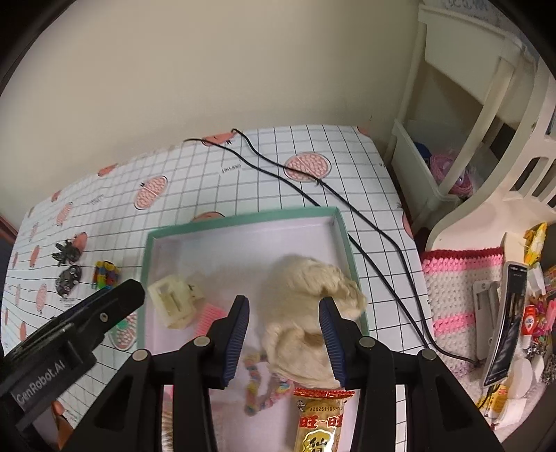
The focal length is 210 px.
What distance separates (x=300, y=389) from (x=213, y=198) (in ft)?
0.851

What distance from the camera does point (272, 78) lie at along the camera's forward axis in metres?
0.299

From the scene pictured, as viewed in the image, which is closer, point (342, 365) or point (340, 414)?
point (342, 365)

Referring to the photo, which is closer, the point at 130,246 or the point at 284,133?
the point at 130,246

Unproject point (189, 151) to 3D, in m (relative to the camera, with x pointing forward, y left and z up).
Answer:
(0.342, 0.169, 0.171)

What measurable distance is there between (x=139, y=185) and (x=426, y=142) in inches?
23.75

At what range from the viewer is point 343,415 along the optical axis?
157 mm

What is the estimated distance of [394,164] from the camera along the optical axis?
0.419 metres

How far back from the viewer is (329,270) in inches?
7.76

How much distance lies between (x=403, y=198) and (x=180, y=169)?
44.0 centimetres

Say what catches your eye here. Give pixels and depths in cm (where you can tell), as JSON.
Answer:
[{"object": "cream lace scrunchie", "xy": [305, 313]}, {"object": "snack packet", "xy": [318, 421], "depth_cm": 13.8}, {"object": "white shelf", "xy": [469, 139]}, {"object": "rainbow hair tie", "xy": [255, 385]}, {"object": "green-rimmed tray", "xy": [239, 219], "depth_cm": 23.6}]

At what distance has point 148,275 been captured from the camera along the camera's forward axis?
0.218 metres

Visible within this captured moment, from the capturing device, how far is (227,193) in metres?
0.288

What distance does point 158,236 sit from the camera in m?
0.239

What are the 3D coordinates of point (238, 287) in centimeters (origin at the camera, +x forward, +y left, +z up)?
(22.5, 4.7, -4.6)

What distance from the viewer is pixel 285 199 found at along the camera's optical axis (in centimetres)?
27.6

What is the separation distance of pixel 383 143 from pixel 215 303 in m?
0.477

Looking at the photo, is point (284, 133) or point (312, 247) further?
point (284, 133)
